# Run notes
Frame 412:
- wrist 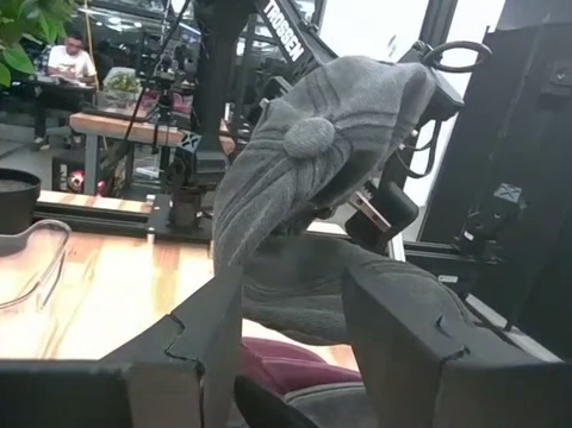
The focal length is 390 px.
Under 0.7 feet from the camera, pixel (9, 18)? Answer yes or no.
No
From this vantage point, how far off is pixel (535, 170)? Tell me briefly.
Somewhere near 7.5 feet.
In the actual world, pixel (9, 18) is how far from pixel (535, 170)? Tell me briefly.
About 8.3 feet, straight-line.
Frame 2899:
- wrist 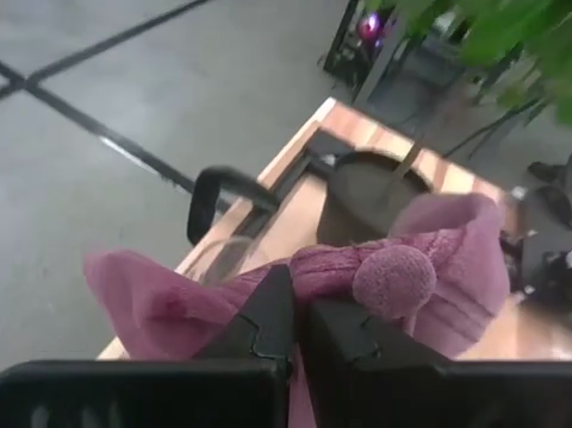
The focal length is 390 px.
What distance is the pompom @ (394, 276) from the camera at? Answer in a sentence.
It's roughly 0.3 feet from the lens.
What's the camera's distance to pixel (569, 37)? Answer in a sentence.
Pixel (569, 37) sits about 0.7 feet away.
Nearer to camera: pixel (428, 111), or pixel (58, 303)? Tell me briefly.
pixel (58, 303)
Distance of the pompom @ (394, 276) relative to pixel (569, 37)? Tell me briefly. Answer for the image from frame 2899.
Close to 0.6 feet.
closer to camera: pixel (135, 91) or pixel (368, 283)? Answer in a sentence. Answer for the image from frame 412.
Pixel (368, 283) is nearer the lens.
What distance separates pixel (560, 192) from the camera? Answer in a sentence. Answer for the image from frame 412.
Its depth is about 6.9 feet.
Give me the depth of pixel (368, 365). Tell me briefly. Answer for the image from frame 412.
About 0.3 feet.
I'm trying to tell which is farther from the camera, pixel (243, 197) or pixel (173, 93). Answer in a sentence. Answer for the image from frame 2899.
Pixel (173, 93) is deeper.
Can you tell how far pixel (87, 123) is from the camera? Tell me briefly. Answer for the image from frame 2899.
Looks like 5.2 feet.
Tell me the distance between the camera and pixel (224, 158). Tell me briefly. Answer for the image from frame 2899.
5.6 feet, roughly.
